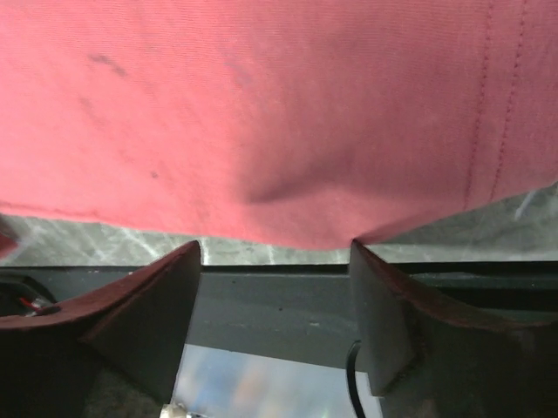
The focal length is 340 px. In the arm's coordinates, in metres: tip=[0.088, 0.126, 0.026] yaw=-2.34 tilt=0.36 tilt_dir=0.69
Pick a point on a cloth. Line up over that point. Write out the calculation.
Cloth: pixel (305, 124)
Where the gripper would land: (288, 220)
Gap right in the picture ≈ 0.007 m
Gap up in the picture ≈ 0.054 m
Picture right, in the arm's axes = (cos(yaw), sin(yaw)) = (cos(-2.34), sin(-2.34)) = (-0.696, -0.718)
Picture up, in the arm's axes = (-sin(yaw), cos(yaw)) = (0.718, -0.696)
Move = gap right × picture right + gap up × picture up = 0.007 × (-0.696, -0.718) + 0.054 × (0.718, -0.696) = (0.034, -0.043) m
New position = tip + move = (0.088, 0.126) + (0.034, -0.043) = (0.122, 0.083) m
Length of the move = √(0.034² + (-0.043)²) = 0.055 m
Lined up before the move (within 0.02 m)? 0.055 ≥ 0.02, so no
